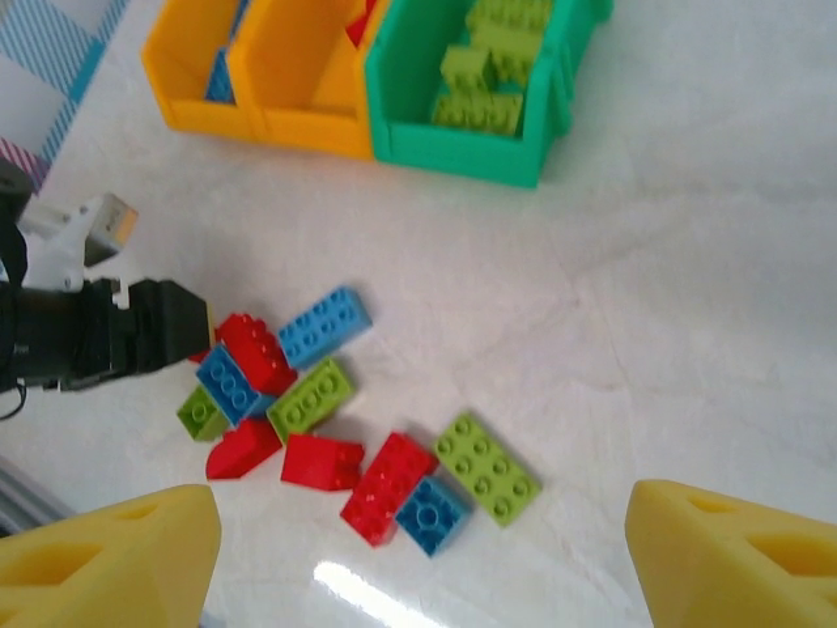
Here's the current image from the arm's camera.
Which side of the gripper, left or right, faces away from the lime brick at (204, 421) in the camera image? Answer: right
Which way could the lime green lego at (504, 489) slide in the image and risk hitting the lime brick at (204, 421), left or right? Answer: left
